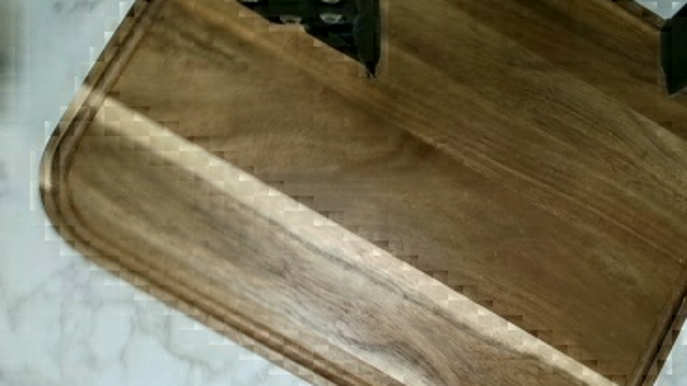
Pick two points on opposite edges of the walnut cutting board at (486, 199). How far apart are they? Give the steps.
Actual span ≈ 39.2 cm
Edge pixels: (135, 6), (685, 308)
Span in pixels = √((685 − 135)² + (308 − 6)²) = 627 px
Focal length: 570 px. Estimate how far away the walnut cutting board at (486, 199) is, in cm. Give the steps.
Depth = focal length × actual span ÷ span in pixels = 570 × 39.2 ÷ 627 = 35.6 cm
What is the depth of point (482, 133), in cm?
36.8
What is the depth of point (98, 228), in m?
0.338
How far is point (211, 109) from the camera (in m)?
0.350
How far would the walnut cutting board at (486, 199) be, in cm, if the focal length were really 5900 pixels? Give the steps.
Depth = focal length × actual span ÷ span in pixels = 5900 × 39.2 ÷ 627 = 368.9 cm
